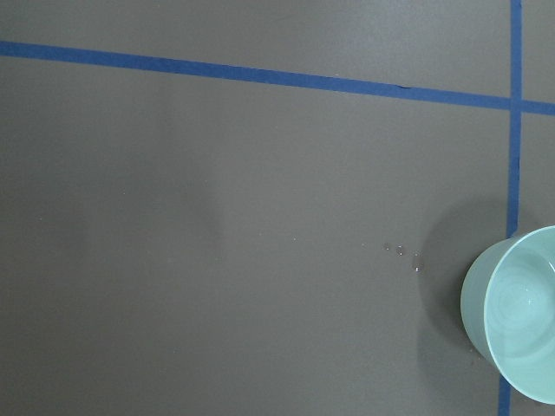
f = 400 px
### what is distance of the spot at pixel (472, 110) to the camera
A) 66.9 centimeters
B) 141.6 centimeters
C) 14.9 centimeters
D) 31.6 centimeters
D

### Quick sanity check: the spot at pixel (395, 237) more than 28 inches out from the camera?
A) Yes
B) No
B

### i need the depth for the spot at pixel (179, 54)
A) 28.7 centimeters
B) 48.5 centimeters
A

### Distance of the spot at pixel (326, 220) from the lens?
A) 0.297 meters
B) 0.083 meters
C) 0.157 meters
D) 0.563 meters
A

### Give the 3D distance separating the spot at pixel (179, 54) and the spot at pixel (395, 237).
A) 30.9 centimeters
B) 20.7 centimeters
B

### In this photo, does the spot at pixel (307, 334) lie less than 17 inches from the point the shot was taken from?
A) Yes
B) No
A

